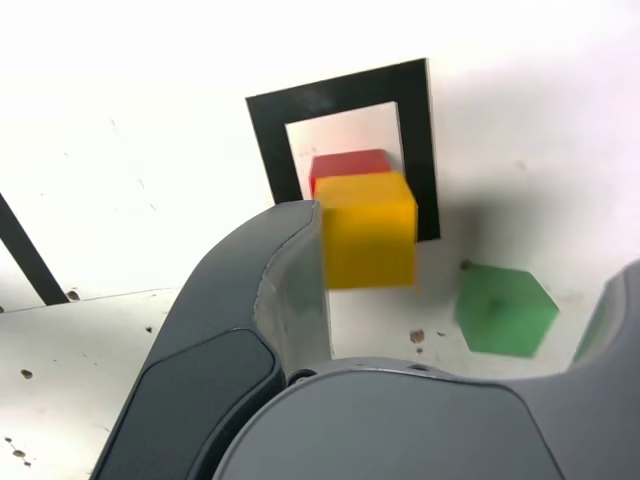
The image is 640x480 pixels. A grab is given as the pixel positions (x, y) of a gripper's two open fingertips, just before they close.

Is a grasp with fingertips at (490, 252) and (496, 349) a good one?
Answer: Yes

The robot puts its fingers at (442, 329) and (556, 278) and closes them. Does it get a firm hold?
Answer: Yes

